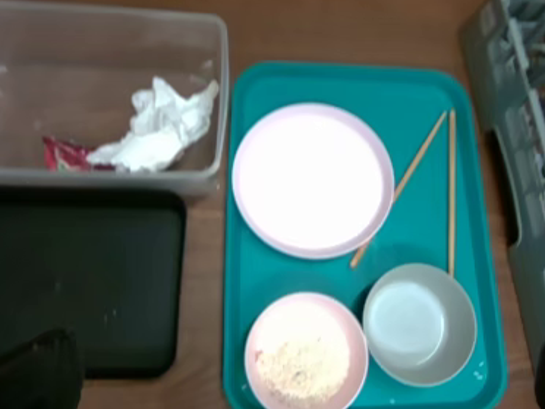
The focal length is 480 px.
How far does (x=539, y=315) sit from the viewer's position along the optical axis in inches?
19.78

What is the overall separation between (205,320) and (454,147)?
1.190 ft

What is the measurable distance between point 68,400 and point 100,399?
0.441 meters

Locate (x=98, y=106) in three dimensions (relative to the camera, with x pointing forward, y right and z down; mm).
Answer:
(574, -203, -116)

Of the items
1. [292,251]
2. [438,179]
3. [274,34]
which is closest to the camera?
[292,251]

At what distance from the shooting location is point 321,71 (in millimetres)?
592

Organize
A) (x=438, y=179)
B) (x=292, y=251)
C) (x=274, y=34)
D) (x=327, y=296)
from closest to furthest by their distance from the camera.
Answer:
(x=327, y=296) < (x=292, y=251) < (x=438, y=179) < (x=274, y=34)

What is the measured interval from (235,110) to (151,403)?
32.8 centimetres

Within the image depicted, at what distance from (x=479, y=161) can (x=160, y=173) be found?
37.7 cm

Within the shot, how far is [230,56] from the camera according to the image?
607 mm

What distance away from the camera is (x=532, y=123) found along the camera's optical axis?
0.504 m

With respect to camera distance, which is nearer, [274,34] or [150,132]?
[150,132]

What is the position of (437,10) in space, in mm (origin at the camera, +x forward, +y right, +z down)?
(647, 234, -275)

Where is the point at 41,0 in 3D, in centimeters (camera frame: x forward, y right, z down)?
(61.5, -29.2, -25.9)

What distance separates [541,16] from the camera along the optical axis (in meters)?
0.600

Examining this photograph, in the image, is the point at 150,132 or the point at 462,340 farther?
the point at 150,132

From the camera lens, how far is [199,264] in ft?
1.741

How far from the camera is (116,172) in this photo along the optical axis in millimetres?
469

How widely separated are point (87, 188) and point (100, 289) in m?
0.106

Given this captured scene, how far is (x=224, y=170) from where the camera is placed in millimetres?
561

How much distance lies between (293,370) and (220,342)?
8.2cm

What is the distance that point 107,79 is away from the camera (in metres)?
0.585
